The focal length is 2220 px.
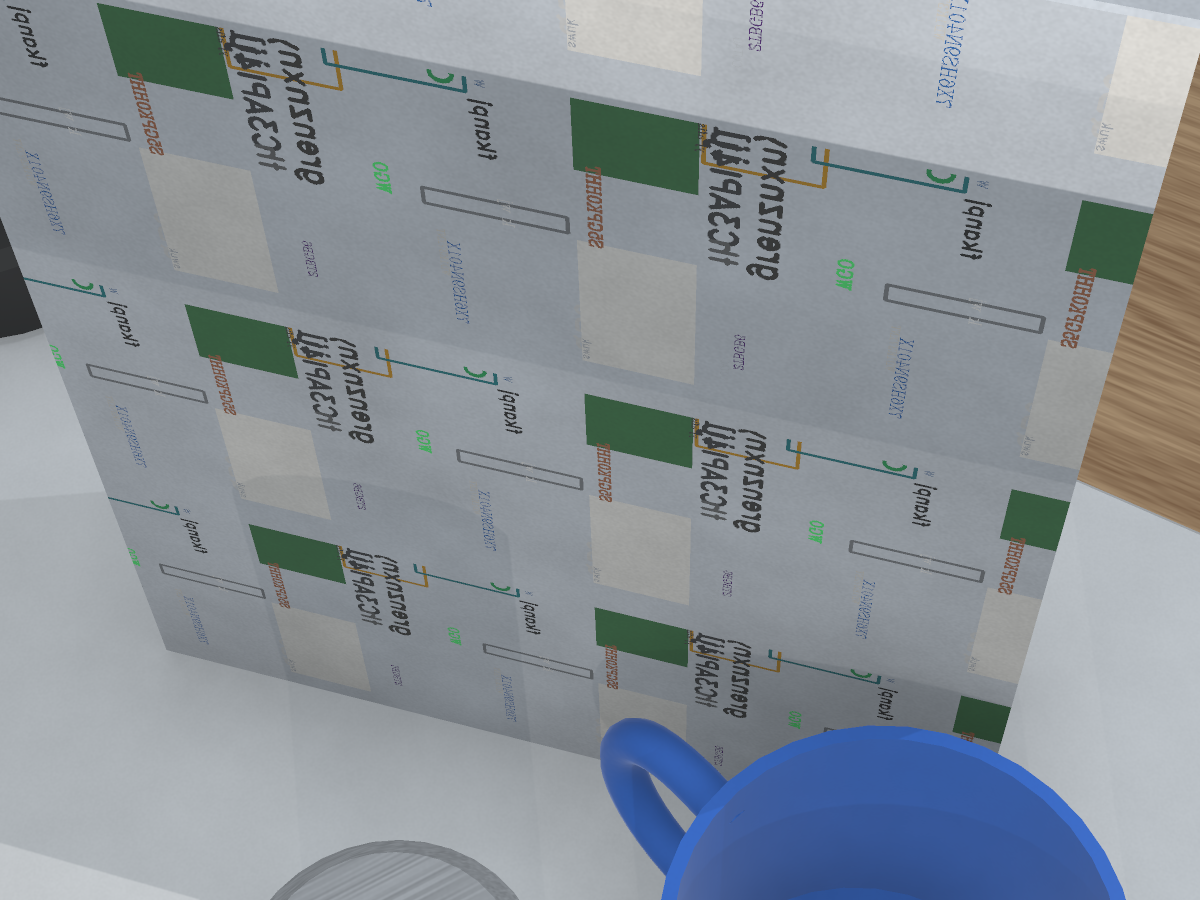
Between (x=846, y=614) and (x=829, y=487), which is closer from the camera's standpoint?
(x=829, y=487)

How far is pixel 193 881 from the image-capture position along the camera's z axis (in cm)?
52.2

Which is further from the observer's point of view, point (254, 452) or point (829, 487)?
point (254, 452)

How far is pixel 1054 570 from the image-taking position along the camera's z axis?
0.564 meters

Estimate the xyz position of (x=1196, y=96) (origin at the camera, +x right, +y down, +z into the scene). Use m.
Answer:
(0.444, -0.263, 1.653)

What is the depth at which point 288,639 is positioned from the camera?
53.1 centimetres

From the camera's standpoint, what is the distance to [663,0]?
1.049ft

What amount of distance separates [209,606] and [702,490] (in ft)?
0.512

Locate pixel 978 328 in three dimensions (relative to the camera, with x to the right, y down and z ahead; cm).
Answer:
(6.2, -2.0, 36.1)

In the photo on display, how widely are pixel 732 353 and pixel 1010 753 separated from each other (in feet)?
0.628

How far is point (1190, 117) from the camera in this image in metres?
1.642

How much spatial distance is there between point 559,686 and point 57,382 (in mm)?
182

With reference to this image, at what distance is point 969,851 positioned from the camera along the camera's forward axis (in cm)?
48.0

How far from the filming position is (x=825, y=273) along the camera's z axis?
1.182 ft

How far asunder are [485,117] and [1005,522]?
12.5 cm

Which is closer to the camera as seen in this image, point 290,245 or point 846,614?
point 290,245

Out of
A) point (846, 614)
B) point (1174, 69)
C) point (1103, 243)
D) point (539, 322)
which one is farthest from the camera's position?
point (846, 614)

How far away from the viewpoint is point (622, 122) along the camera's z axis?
0.344m

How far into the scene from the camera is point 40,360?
60.8cm

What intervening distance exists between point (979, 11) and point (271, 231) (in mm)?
144

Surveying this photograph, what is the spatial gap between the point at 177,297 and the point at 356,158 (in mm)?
67

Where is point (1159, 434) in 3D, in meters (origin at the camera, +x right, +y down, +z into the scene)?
(0.375, -0.010, 1.486)

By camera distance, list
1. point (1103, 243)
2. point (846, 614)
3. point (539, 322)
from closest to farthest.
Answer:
point (1103, 243) → point (539, 322) → point (846, 614)
